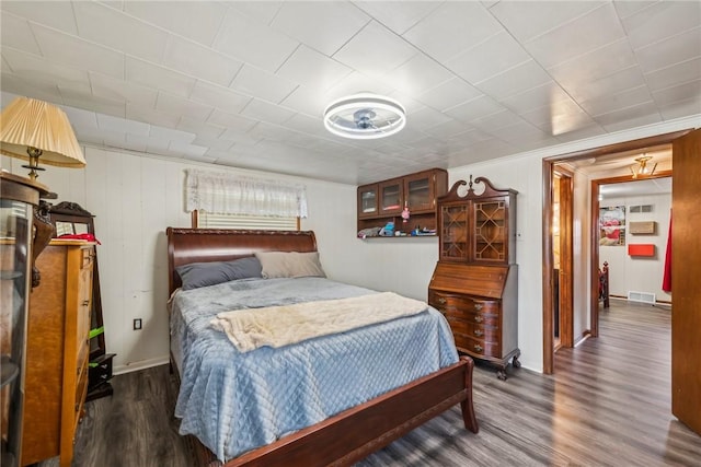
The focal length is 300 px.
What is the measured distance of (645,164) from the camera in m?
3.25

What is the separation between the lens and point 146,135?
102 inches

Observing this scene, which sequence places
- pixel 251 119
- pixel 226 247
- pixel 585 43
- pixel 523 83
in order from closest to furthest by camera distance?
pixel 585 43 < pixel 523 83 < pixel 251 119 < pixel 226 247

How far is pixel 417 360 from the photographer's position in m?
1.91

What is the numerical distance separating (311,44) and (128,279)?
299 cm

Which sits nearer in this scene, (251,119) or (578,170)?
(251,119)

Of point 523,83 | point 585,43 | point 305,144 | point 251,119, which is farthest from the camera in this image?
point 305,144

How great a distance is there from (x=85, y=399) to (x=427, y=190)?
401cm

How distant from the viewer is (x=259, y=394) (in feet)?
4.31

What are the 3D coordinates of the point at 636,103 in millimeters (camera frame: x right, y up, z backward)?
(1948, 887, -2014)

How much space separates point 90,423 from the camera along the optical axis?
2.11 m

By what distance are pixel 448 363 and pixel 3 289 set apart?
2.22m

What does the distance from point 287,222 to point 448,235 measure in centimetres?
215

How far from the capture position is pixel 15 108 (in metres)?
1.43

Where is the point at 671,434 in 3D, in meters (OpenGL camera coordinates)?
(2.17, -1.36, -2.00)

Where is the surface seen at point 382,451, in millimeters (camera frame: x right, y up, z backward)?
(206, -1389, -1887)

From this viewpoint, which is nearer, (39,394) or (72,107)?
(39,394)

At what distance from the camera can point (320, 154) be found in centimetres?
319

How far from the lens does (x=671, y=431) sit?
2035 mm

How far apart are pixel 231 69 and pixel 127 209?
7.45ft

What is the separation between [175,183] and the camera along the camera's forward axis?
3.33m

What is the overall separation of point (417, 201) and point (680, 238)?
2.46 metres

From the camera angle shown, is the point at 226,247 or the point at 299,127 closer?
the point at 299,127
